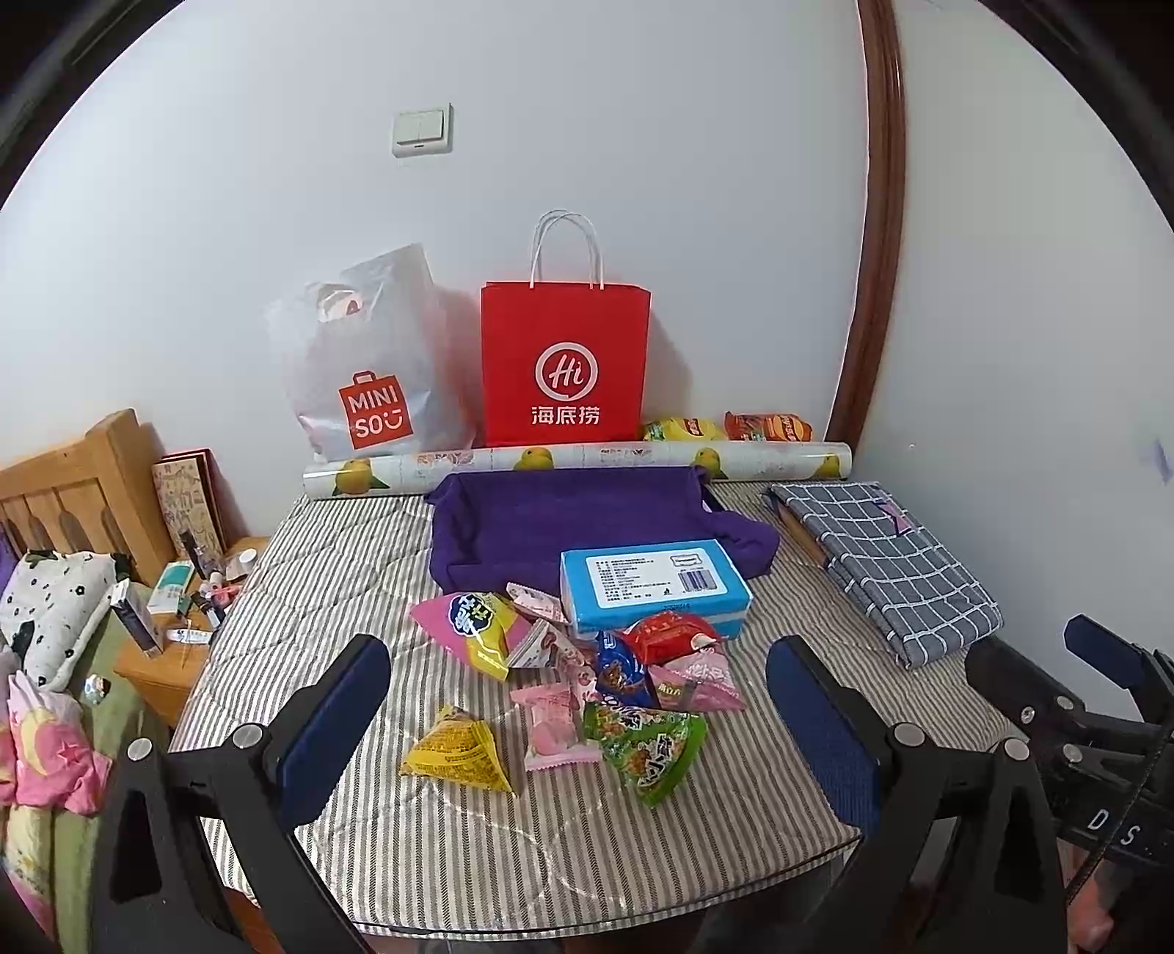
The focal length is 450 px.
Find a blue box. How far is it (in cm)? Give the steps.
Pixel: (613, 588)
Endpoints: (560, 588), (748, 588)
Size in the image = 748 - 560 = 188 px
Actual size ≈ 16.5 cm
Distance = focal length · actual size / size in the image = 450 · 16.5 / 188 = 39.5 cm
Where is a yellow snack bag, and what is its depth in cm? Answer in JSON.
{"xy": [458, 750], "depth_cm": 24.6}
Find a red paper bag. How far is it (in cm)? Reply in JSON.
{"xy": [564, 349], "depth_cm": 58.0}
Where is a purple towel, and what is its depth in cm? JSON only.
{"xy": [503, 528], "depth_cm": 53.6}
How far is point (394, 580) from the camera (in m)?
0.450
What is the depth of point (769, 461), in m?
0.662
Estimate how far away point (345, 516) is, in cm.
54.6
